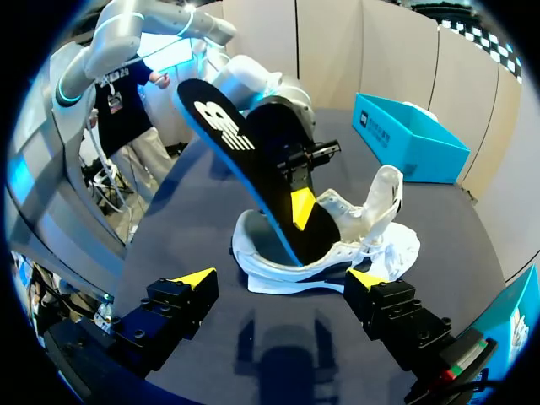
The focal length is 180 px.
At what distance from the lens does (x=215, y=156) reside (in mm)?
500

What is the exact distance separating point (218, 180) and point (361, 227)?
1.127 ft

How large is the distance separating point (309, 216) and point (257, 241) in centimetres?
6.4

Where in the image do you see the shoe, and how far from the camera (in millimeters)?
(337, 257), 176 millimeters

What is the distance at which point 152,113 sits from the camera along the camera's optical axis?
1.642 m

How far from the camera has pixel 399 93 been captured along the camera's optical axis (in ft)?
4.044

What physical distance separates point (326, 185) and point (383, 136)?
239 mm

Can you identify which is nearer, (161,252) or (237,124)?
(237,124)

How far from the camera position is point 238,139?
0.439ft

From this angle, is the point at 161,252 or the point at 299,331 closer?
the point at 299,331

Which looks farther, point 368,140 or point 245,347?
point 368,140

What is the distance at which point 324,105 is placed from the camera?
4.982 ft

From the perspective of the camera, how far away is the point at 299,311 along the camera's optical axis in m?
0.221

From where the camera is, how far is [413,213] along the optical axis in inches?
12.75

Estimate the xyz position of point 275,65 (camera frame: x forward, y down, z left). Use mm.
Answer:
(1233, -1292, 60)

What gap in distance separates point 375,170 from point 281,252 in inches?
14.53

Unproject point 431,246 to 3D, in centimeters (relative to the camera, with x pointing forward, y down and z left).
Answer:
(26.5, 8.1, -31.0)

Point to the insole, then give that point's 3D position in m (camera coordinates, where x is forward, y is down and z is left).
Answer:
(245, 161), at (0.131, -0.035, 0.028)

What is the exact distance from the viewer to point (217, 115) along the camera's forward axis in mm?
119
